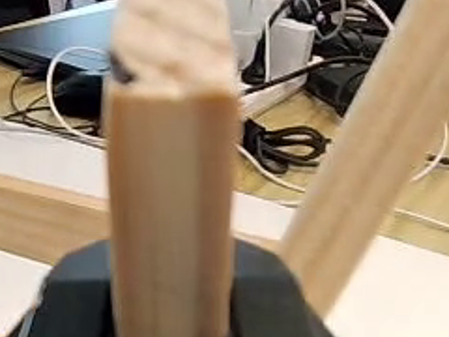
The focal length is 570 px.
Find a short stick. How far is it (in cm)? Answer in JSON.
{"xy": [171, 199], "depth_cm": 6.1}
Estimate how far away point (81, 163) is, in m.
0.489
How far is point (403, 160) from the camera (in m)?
0.119
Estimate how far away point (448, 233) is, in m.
0.441
